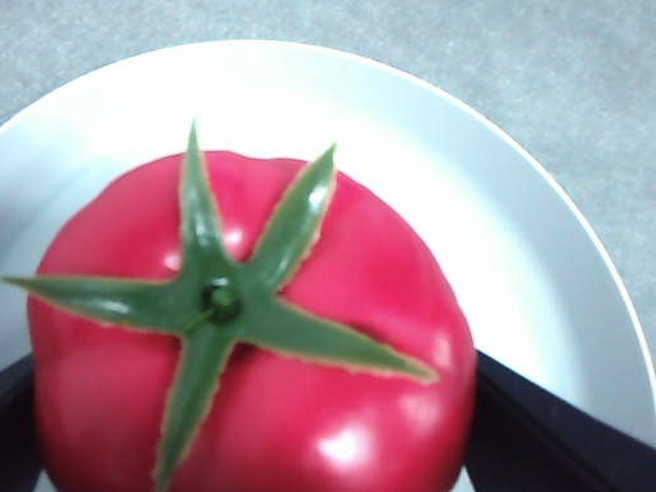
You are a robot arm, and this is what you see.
the plate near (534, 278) left-right relation to gripper ... right
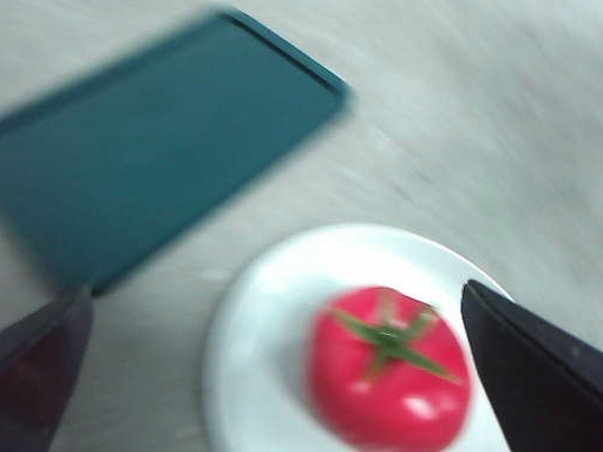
the plate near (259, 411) left-right relation to gripper ... left
